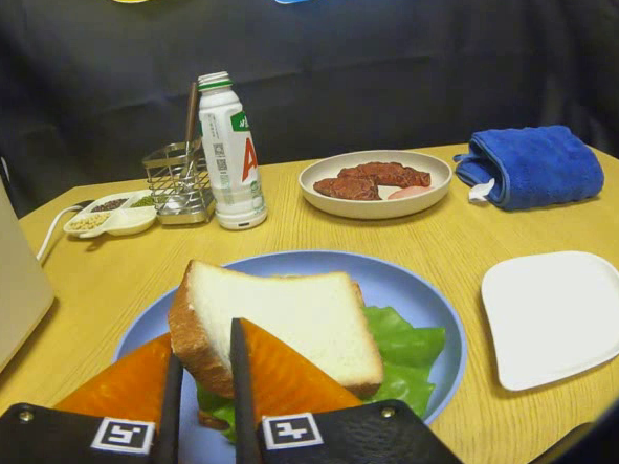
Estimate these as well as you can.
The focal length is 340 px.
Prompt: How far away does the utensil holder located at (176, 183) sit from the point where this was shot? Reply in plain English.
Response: It's about 44.9 centimetres away.

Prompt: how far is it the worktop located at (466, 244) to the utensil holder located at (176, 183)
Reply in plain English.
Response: About 38.0 centimetres.

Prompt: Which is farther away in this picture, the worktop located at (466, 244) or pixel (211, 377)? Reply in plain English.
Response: The worktop located at (466, 244) is the more distant one.

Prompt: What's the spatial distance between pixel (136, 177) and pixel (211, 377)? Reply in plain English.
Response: roughly 77.8 centimetres

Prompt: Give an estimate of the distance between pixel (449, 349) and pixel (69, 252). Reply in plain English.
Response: Approximately 46.2 centimetres.

